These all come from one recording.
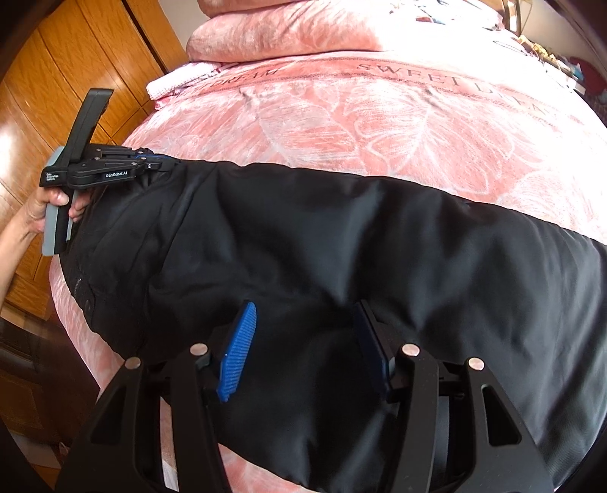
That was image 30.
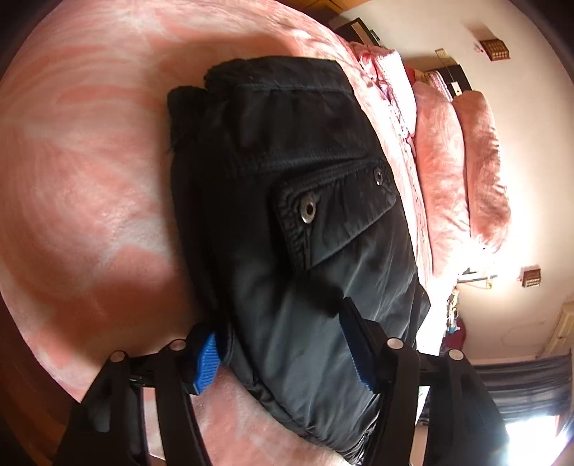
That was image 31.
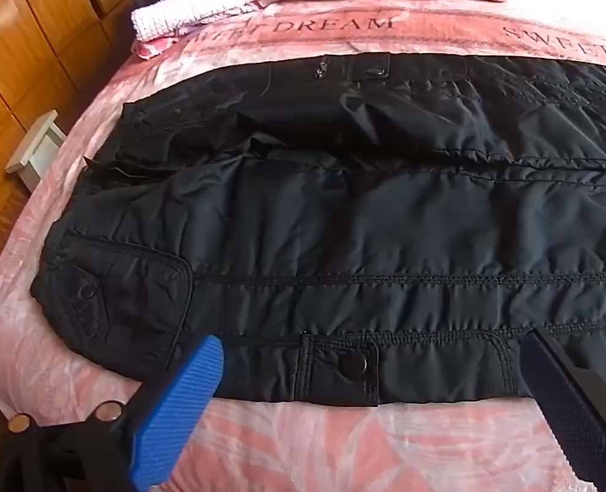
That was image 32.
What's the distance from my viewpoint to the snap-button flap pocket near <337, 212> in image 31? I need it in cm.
about 11.3 centimetres
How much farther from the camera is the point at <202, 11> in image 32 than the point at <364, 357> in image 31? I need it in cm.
55.3 centimetres
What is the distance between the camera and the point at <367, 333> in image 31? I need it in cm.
about 8.4 centimetres
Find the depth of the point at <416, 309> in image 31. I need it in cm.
about 22.8 centimetres
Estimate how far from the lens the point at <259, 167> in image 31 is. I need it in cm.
about 8.8 centimetres
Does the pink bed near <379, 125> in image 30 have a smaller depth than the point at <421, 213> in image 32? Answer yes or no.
yes
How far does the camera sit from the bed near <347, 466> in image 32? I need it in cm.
about 21.3 centimetres
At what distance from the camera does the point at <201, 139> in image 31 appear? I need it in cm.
about 8.2 centimetres
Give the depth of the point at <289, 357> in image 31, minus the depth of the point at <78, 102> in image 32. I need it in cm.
-144.1 centimetres
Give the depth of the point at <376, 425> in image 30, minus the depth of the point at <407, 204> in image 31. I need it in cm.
-32.0 centimetres
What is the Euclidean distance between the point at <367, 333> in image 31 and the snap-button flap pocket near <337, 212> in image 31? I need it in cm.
about 6.3 centimetres
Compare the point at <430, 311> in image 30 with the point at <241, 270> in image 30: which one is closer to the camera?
the point at <430, 311> in image 30
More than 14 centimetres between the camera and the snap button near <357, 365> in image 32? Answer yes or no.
yes
